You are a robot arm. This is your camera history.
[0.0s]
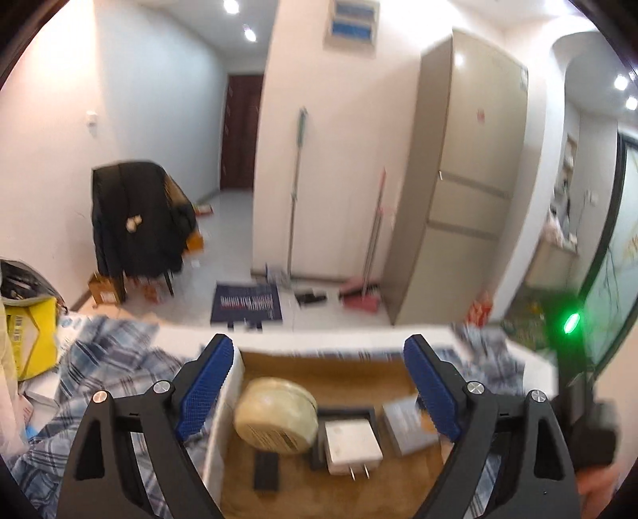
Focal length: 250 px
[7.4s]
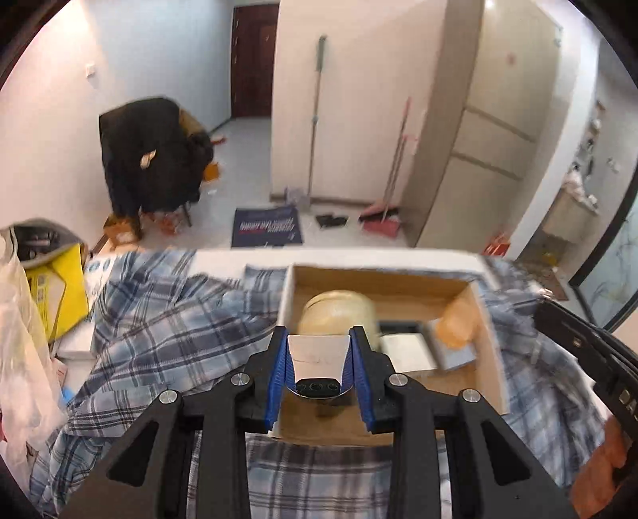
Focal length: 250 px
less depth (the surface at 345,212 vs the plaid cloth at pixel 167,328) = plaid cloth at pixel 167,328
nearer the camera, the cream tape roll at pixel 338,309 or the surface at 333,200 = cream tape roll at pixel 338,309
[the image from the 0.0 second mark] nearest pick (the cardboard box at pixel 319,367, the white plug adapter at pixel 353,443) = white plug adapter
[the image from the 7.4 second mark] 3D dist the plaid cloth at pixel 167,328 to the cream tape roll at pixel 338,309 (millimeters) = 181
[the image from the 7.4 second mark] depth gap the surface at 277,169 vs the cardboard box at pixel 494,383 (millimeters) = 1338
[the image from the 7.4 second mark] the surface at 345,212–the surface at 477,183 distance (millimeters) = 918
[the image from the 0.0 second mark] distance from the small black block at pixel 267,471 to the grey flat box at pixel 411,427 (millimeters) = 159
